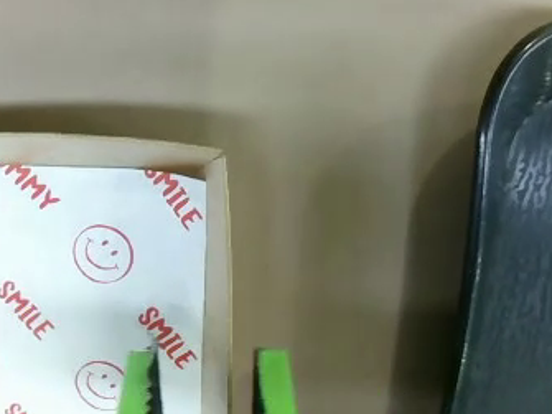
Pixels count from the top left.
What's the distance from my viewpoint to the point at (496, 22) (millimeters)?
150 millimeters
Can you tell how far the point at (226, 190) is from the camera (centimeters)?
14.9 centimeters
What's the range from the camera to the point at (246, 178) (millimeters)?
159 millimeters
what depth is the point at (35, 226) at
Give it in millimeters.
157 millimeters
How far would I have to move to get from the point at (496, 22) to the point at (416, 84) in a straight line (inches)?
1.1 inches
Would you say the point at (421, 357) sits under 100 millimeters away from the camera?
Nope
